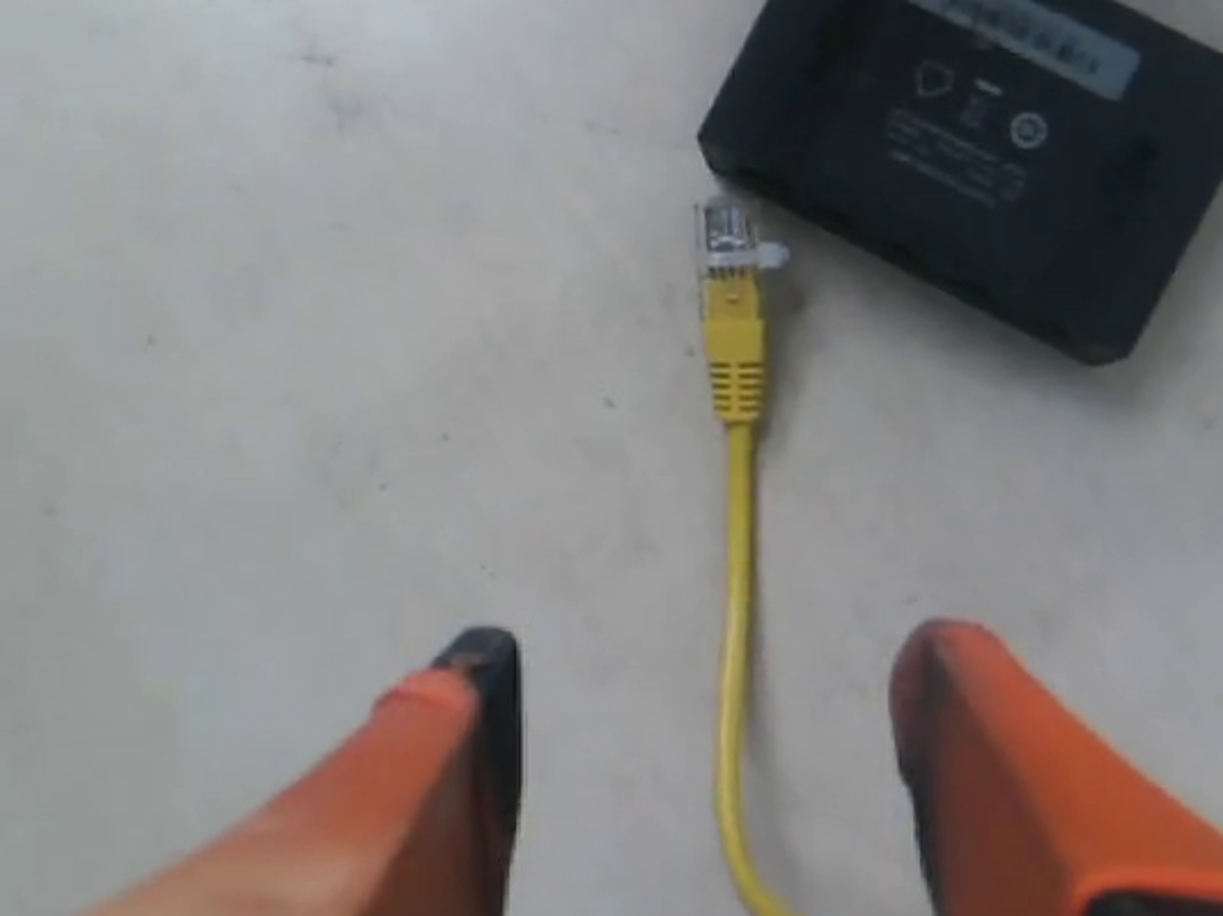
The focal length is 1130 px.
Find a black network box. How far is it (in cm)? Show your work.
Position in the image: (987, 122)
Endpoints: (764, 9), (1194, 228)
Span in the image = √((1194 - 764)² + (228 - 9)²) = 483 px
True span ≈ 8.1 cm
Distance from the camera = focal length × true span / span in the image = 1130 × 8.1 / 483 = 19.0 cm
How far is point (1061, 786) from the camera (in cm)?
8.6
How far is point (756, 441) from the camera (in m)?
0.215
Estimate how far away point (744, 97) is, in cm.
19.4
